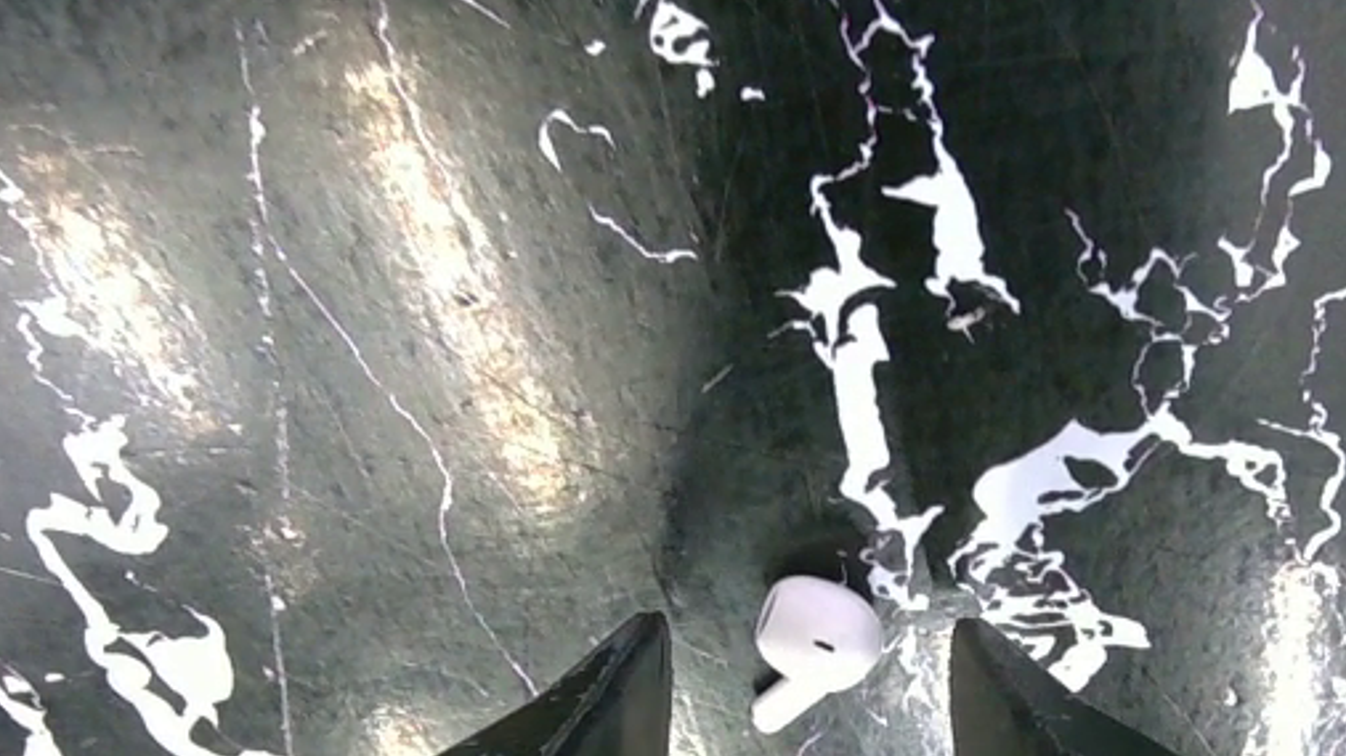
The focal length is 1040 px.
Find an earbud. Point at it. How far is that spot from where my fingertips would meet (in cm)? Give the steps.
Where the fingertips would meet: at (802, 637), depth ≈ 14.9 cm
Earbud: at (819, 630), depth ≈ 14.5 cm
Ahead = object depth - fingertip depth = 14.5 - 14.9 = -0.4 cm
Right of the fingertips ≈ 0.2 cm
Down from the fingertips ≈ -0.2 cm
Distance = √(ahead² + right² + down²) = √((-0.4)² + 0.2² + (-0.2)²) = 0.5 cm
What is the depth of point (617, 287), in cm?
12.9
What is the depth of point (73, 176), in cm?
12.1
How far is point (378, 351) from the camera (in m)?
0.134
